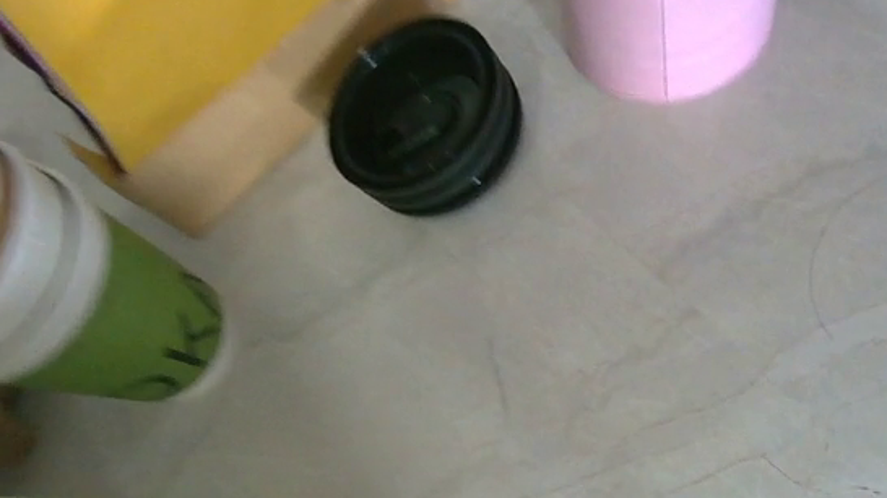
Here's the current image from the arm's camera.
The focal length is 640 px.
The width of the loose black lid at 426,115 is 3.3 in.
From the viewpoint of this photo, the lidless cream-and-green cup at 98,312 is 9.4 in away.
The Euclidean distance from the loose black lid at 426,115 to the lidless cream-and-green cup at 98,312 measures 6.4 in.
